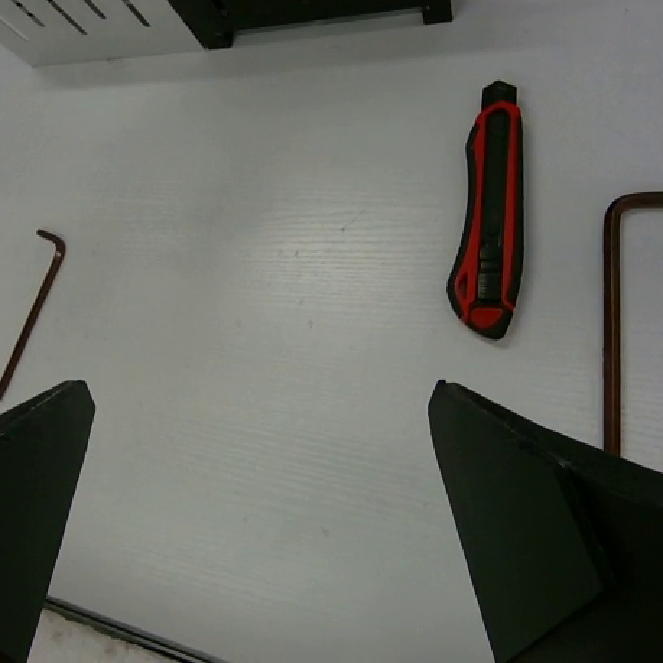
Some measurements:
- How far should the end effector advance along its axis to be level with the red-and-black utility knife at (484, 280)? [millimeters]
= 146
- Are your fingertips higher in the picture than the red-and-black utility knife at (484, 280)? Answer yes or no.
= no
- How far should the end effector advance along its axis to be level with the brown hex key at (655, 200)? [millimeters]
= 171
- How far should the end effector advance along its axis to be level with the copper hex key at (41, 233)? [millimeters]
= 284
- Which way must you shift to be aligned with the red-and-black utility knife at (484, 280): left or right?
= right
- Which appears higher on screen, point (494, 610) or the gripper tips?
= the gripper tips
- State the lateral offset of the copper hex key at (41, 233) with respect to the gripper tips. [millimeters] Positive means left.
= 184
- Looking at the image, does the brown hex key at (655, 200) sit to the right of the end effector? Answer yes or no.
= yes
